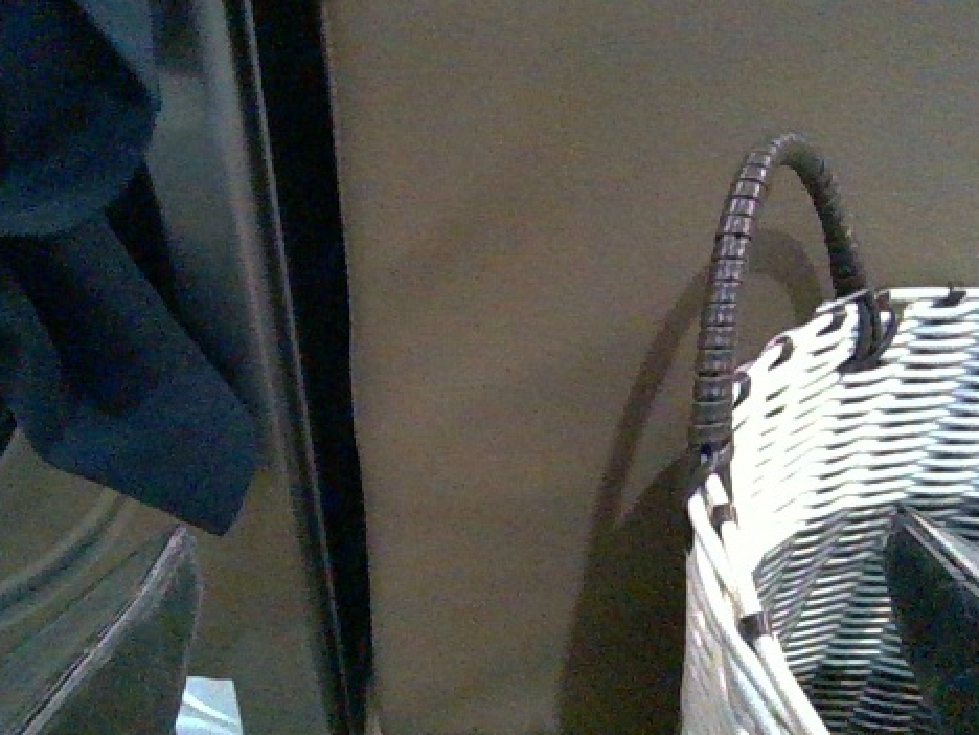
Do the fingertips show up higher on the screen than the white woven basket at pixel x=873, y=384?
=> no
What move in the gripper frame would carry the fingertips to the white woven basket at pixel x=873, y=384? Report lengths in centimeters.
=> right by 17.2; down by 12.2; forward by 22.8
